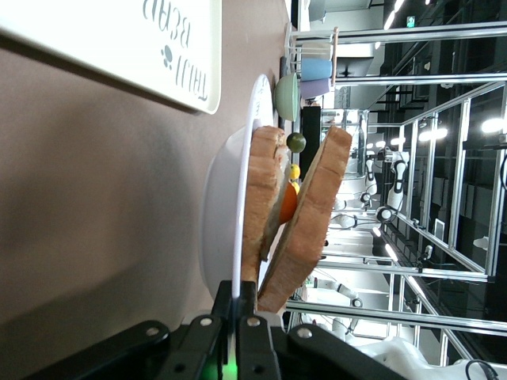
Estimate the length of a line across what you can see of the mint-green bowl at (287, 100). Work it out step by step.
Actual span ≈ 11.6 cm
Edges: (287, 75), (287, 119)
Span in pixels = 119 - 75 = 44 px
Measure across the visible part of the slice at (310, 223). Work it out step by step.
Actual span ≈ 1.9 cm
Edges: (294, 216), (327, 230)
Span in pixels = sqrt((327 - 294)^2 + (230 - 216)^2) = 36 px
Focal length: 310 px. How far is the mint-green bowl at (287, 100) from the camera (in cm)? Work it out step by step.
Depth = focal length * actual span / span in pixels = 310 * 11.6 / 44 = 81.7 cm
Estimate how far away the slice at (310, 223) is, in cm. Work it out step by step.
Depth = focal length * actual span / span in pixels = 310 * 1.9 / 36 = 16.4 cm
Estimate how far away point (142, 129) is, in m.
0.230
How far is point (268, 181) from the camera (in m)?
0.157
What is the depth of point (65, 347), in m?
0.164
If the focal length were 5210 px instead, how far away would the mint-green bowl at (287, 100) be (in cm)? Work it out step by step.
Depth = focal length * actual span / span in pixels = 5210 * 11.6 / 44 = 1373.5 cm
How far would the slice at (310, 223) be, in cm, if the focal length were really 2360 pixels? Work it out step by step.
Depth = focal length * actual span / span in pixels = 2360 * 1.9 / 36 = 124.6 cm
